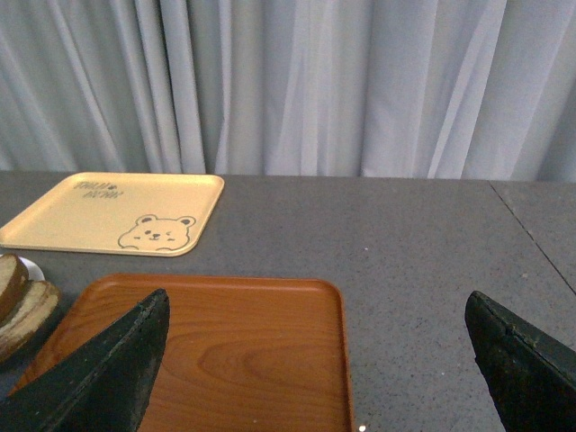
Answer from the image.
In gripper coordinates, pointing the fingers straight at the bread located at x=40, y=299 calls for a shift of 25.2cm left and 17.2cm down.
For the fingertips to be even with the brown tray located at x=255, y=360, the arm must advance 16.2cm.
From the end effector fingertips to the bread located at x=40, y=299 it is 35.7cm.
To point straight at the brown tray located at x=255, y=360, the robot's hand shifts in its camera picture down.
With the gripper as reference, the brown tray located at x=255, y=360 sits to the left.
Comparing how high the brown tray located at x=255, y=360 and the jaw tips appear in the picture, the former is lower.
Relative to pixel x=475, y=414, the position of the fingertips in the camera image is higher.
